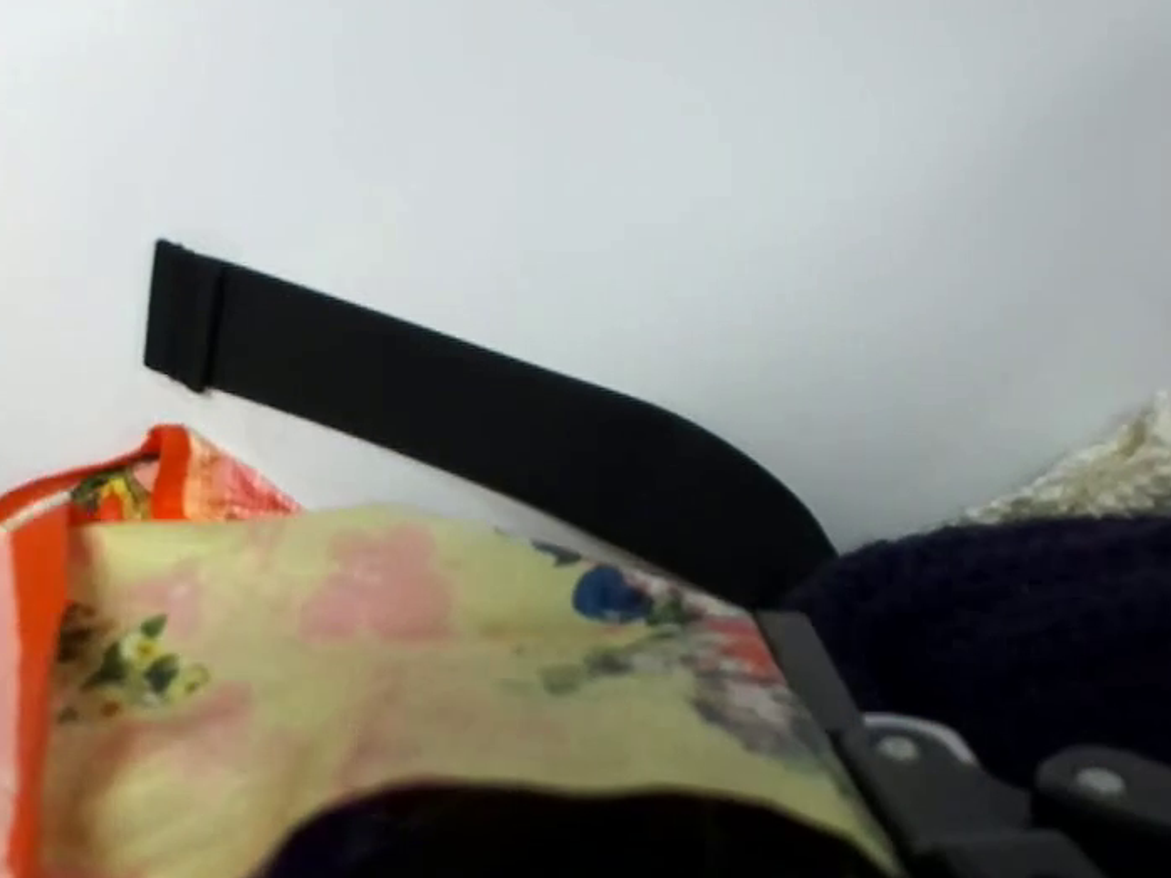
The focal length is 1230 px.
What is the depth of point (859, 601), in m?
0.261
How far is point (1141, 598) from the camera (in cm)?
22.8
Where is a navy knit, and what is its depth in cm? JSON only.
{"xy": [1056, 658], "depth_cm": 23.3}
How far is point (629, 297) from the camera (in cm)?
31.2
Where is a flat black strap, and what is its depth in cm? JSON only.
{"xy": [484, 393], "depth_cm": 33.2}
